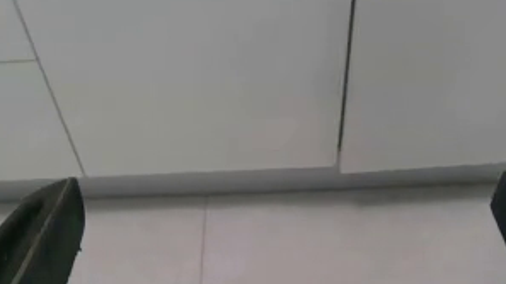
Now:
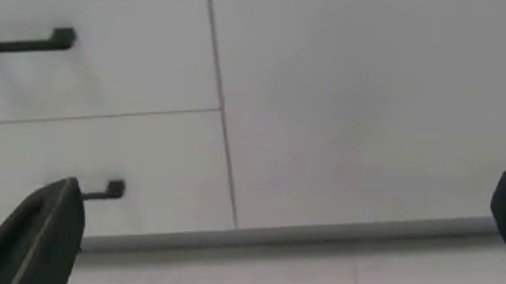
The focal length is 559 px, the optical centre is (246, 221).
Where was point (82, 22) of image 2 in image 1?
out of view
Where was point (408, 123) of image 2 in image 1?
[210, 75]
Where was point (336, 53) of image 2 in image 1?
[122, 6]
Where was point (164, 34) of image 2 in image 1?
out of view
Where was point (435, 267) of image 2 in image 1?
[283, 222]
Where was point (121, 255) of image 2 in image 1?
out of view
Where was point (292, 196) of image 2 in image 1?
[127, 146]
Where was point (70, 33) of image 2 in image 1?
out of view
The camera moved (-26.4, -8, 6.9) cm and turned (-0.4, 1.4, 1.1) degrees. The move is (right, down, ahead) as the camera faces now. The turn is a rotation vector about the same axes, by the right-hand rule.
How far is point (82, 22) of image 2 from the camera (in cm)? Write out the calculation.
Same point in image 1: out of view, so can't triangulate
Depth ~ 54.9 cm
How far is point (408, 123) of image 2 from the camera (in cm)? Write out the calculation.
Same point in image 1: (210, 75)
Lens distortion: small
Corrected for the turn = (210, 75) rotated by (0.4, -1.4, -1.1) degrees = (193, 71)
Shift in x = 193 - 408 = -215 px
Pixels from centre = 193 - 246 = -53 px
Depth = (focal length * move right - pixels from centre * move ahead) / shift = (559 * (-26.4) - (-53) * 6.9) / (-215) = (-14757.6 - (-365.7)) / (-215) = -14391.9 / (-215) = 66.9 cm
